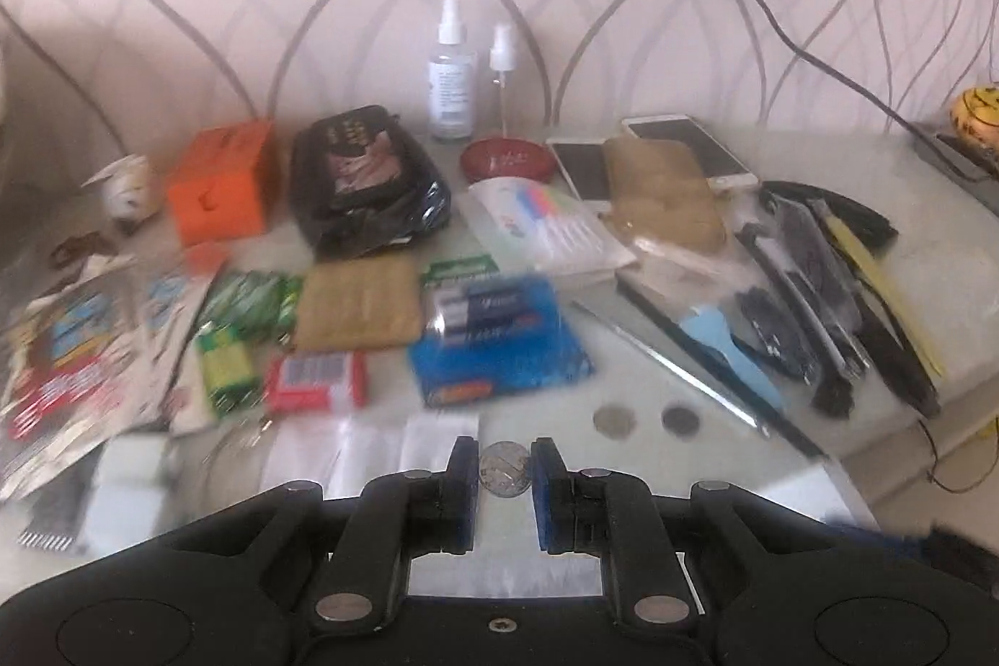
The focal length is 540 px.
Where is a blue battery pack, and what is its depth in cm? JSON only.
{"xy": [499, 342], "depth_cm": 26.1}
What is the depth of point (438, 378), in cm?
25.1
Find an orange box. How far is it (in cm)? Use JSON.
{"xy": [223, 191], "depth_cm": 31.8}
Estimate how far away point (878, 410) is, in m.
0.240
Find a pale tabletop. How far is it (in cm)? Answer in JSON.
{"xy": [722, 453], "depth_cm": 22.7}
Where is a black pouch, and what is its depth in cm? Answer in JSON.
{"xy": [370, 180], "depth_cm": 33.7}
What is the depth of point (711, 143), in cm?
45.1
